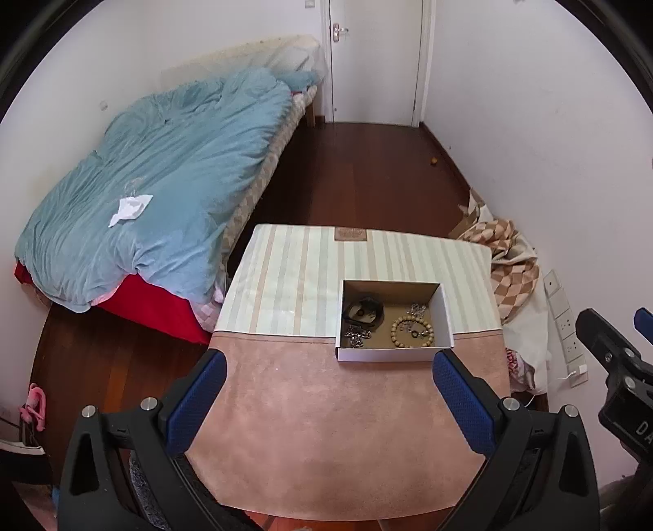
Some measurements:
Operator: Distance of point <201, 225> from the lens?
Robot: About 46.2 cm.
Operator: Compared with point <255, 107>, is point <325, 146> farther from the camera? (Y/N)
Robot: Y.
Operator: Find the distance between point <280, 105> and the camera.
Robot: About 94.0 cm.
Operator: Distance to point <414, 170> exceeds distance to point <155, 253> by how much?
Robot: About 115.1 cm.
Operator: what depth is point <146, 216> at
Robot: About 41.3 cm.
